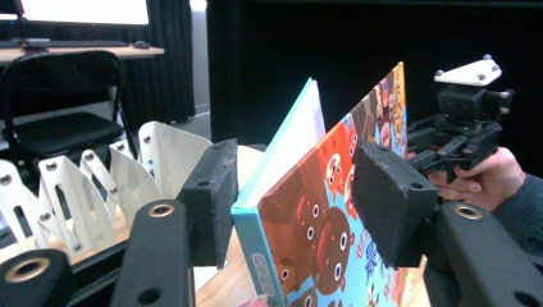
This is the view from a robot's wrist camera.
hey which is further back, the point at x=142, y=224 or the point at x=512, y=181 Looks like the point at x=512, y=181.
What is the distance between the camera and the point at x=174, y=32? Close to 2.13 metres.
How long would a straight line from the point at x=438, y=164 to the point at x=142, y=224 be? roughly 0.29 metres
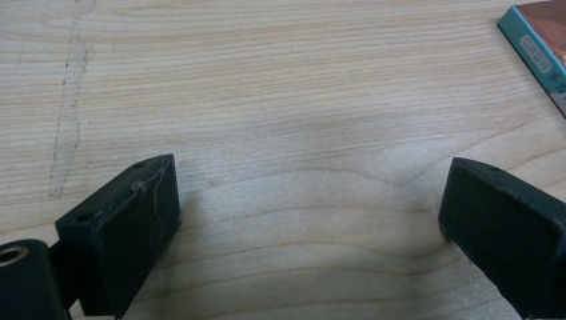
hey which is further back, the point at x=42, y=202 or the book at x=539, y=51 Looks like the book at x=539, y=51.
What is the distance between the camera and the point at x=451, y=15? Close to 0.14 metres.
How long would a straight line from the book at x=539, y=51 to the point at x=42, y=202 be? roughly 0.20 metres
